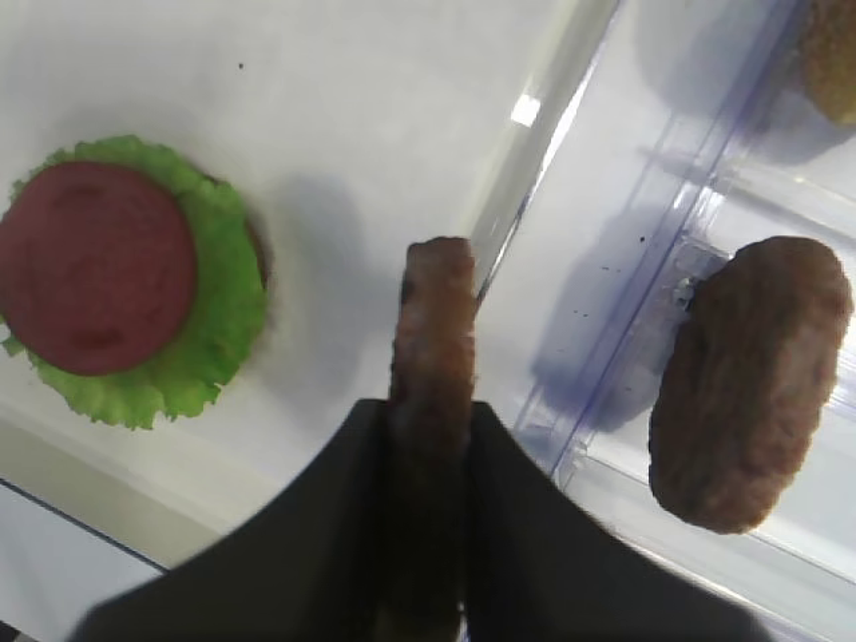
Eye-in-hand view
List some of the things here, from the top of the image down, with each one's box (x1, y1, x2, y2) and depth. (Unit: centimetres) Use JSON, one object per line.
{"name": "white tray", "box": [0, 0, 614, 566], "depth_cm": 25.7}
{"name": "clear plastic container", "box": [518, 1, 856, 639], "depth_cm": 23.6}
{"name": "green lettuce leaf", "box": [12, 136, 266, 429], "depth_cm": 25.4}
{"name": "dark red meat slice", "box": [0, 162, 197, 376], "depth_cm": 25.3}
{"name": "brown meat piece", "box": [649, 237, 853, 534], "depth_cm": 17.3}
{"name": "brown meat piece", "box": [376, 238, 476, 641], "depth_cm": 10.1}

